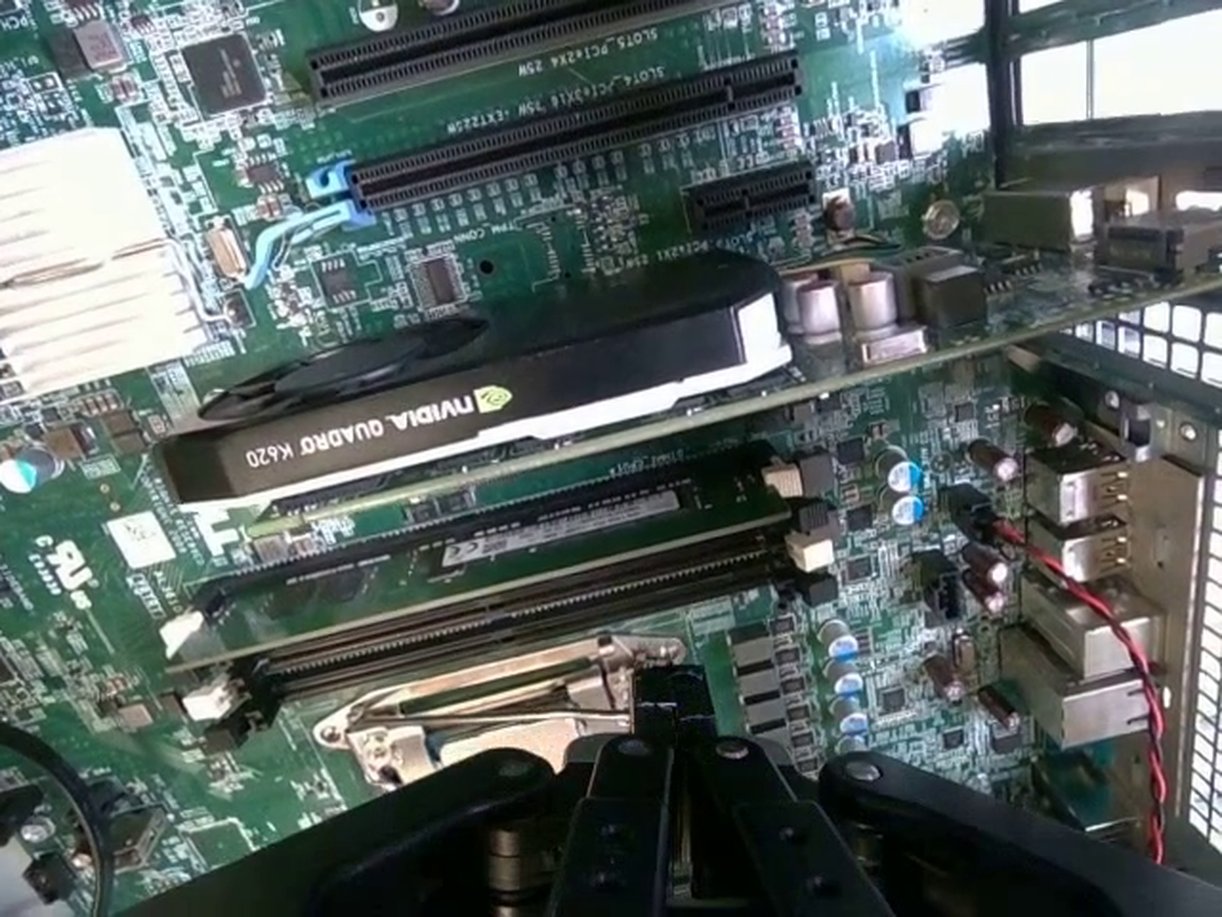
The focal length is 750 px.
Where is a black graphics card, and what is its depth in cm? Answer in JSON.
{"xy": [566, 362], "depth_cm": 9.7}
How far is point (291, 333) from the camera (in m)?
0.16
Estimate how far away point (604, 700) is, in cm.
19.6
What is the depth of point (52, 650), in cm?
18.7
